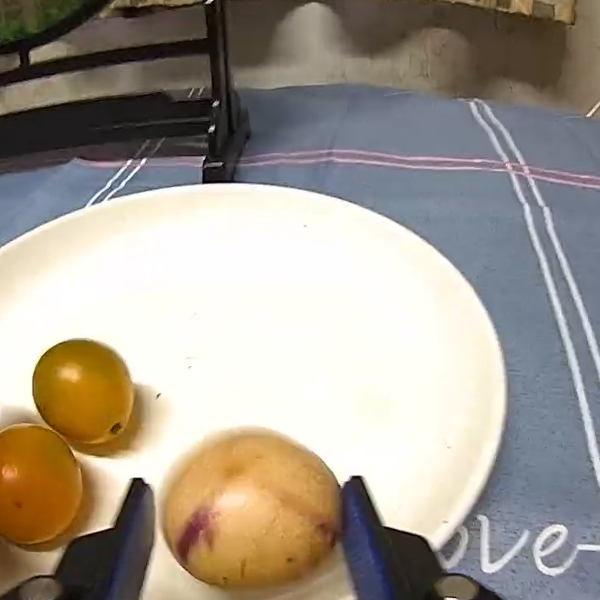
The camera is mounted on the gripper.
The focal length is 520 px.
If I'm looking into the lens and want the smooth orange fruit at (25, 481) moved next to the tan round fruit at (250, 508), do I move it to my right or left? left
After rotating the frame by 180°, which direction from the smooth orange fruit at (25, 481), left or right, would you look to find the tan round fruit at (250, 508)? left
Cutting a taut straight cable from the camera to each object, which object, the smooth orange fruit at (25, 481) or the tan round fruit at (250, 508), gets the longer cable? the smooth orange fruit
By the rule that equal-sized things look smaller with distance, which of two equal-sized objects at these positions would seem largest, the tan round fruit at (250, 508) or the smooth orange fruit at (25, 481)? the tan round fruit
